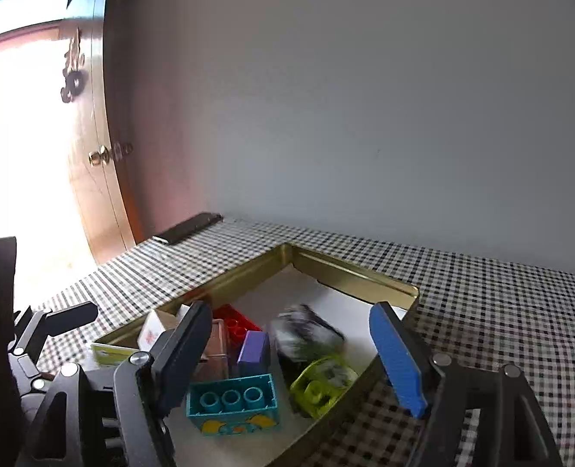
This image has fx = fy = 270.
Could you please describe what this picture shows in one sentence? A cardboard box holding a mix of colourful items sits on a surface with a checked covering, with dark gripper parts in the foreground, a plain grey wall behind and a door at the left.
Find the depth of the checked tablecloth located at (502, 318). approx. 0.213 meters
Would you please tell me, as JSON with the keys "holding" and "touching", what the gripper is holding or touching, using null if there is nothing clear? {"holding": null, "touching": null}
the depth at the green brick located at (323, 384)? approx. 0.149 meters
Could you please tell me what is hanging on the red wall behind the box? The wall behind the box is actually grey, and nothing is hanging on it.
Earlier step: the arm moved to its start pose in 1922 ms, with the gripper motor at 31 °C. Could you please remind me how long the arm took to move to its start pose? 1922 ms
Which object, pixel (432, 214) or pixel (218, 134), has more distance to the camera? pixel (218, 134)
